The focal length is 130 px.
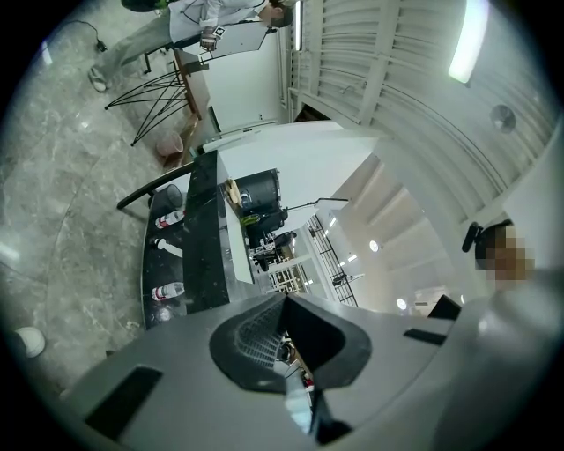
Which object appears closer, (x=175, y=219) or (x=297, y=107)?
(x=175, y=219)

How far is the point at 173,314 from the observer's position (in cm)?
46.3

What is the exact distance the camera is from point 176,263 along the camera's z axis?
2.023ft

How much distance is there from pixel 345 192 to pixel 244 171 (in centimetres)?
689.1

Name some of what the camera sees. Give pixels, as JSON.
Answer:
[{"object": "stone floor", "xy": [53, 220]}]

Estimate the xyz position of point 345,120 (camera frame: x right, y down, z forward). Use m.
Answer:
(1.043, -1.849, 1.789)

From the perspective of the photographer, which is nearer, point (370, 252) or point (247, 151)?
point (247, 151)

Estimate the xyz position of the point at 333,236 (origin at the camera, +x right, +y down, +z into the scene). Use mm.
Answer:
(2523, 460, 6659)

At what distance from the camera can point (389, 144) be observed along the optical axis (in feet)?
4.39

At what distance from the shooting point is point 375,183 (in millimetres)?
5263

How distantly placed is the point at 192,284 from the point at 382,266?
7467 mm

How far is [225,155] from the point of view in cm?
115.0

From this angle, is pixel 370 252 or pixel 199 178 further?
pixel 370 252

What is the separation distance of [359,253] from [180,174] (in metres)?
7.10

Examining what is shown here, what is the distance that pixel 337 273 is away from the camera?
607.9 centimetres

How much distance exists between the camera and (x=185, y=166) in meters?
0.65

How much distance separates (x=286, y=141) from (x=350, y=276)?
6.46 m

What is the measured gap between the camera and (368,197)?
581.5 centimetres
